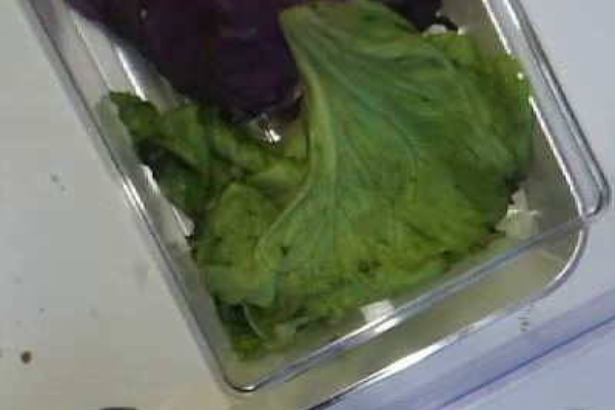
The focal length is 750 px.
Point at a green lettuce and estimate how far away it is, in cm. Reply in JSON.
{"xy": [387, 184], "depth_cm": 25.2}
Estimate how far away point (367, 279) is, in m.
0.245
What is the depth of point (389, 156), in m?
0.252
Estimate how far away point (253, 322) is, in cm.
24.7
